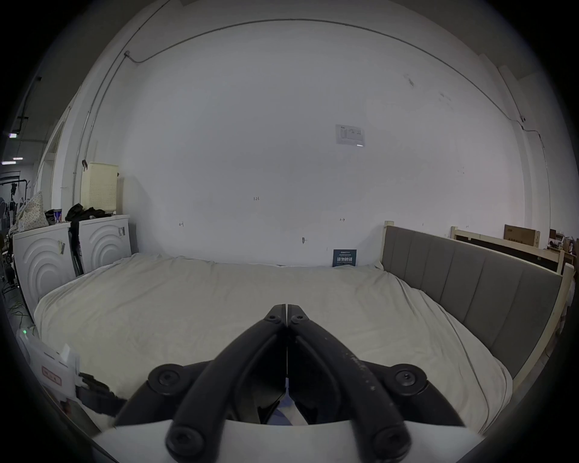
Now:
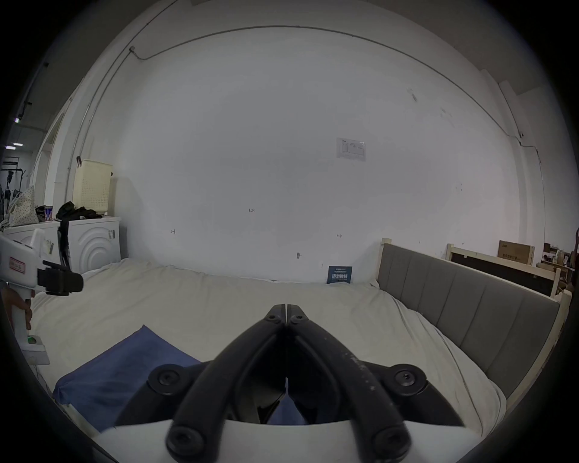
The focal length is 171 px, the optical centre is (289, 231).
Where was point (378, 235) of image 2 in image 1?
[381, 219]
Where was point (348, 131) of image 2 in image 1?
[346, 118]
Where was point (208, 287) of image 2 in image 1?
[217, 273]
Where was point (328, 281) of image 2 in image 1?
[334, 265]
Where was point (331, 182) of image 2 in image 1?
[332, 168]
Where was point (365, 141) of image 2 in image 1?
[364, 127]
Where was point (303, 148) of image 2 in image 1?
[303, 136]
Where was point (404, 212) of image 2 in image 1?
[406, 195]
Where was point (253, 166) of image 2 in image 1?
[256, 156]
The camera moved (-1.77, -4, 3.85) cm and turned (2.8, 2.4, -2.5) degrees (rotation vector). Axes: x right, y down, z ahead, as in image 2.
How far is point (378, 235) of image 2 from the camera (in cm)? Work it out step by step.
In image 1: (381, 219)
Lens distortion: too large to triangulate
Estimated depth ~ 116.2 cm
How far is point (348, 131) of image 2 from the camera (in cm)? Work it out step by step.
In image 1: (346, 118)
Lens distortion: too large to triangulate
Estimated depth ~ 108.9 cm
